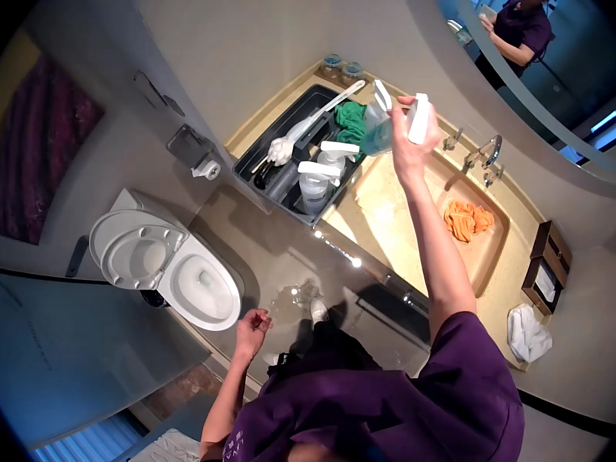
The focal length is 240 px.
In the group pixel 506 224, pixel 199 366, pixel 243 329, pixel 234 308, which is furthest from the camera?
pixel 199 366

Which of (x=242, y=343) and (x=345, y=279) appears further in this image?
(x=345, y=279)

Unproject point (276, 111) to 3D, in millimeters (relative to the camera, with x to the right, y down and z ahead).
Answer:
(-116, -424, 760)

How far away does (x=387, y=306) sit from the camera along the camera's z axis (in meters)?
1.325

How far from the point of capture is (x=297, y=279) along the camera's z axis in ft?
4.616

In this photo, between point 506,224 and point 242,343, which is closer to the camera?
point 242,343

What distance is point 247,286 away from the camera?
1.377 meters

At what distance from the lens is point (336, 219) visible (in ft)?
2.209

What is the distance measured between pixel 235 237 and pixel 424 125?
1333mm

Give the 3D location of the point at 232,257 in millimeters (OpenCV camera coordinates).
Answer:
(-476, 164, 1424)

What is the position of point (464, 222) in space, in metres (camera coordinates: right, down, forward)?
(0.569, -0.032, 0.723)

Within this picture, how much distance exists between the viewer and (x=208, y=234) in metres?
1.485

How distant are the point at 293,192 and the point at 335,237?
18.1cm

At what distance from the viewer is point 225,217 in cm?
149.5

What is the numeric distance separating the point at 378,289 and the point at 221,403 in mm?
1190

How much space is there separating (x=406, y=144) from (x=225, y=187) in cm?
142.1

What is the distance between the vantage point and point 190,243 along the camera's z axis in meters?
1.087

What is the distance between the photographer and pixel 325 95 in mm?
683

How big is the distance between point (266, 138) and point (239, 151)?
142mm

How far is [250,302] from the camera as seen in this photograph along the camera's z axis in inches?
53.68

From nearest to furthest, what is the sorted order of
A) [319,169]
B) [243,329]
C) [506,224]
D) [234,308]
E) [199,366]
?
[319,169] → [243,329] → [506,224] → [234,308] → [199,366]

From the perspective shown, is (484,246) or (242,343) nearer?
(242,343)

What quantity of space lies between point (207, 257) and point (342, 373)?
3.186ft
